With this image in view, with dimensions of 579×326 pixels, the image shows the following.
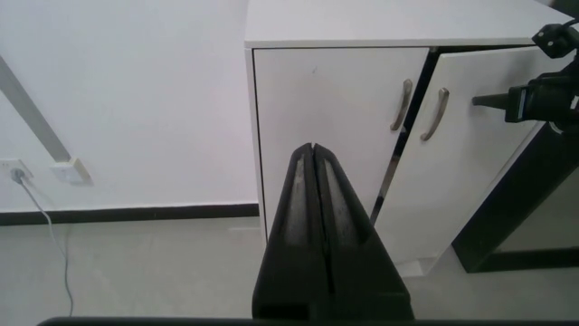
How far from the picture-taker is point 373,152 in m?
0.52

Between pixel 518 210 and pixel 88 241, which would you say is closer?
pixel 518 210

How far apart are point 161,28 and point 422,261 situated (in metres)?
0.93

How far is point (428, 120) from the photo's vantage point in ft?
1.57

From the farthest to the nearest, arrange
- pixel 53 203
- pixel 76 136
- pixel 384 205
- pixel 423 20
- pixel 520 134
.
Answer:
pixel 53 203 > pixel 76 136 > pixel 384 205 > pixel 520 134 > pixel 423 20

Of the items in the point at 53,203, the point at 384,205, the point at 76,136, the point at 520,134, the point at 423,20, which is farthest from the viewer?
the point at 53,203

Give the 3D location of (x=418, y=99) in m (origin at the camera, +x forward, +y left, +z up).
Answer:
(0.453, -0.198, 0.103)

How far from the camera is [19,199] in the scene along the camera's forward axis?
94.1 centimetres

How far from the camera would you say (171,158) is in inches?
33.70

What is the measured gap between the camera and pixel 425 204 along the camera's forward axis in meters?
0.65

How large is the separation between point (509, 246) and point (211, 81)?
2.986ft

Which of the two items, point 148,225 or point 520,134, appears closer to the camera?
point 520,134

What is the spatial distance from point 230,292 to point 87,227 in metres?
0.55

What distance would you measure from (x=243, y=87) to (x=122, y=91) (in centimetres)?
28.2

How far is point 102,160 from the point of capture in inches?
33.20

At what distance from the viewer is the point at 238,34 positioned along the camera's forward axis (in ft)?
2.03

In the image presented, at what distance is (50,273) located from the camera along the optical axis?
3.014 ft

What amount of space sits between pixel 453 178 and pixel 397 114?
0.23m

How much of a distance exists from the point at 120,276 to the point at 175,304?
202 mm

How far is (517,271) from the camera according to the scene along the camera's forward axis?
0.96 m

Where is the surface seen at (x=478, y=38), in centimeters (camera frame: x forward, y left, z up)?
(38.9, -24.9, 16.9)

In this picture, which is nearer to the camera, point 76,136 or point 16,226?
point 76,136

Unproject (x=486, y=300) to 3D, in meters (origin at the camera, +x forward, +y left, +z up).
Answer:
(0.904, -0.604, -0.404)
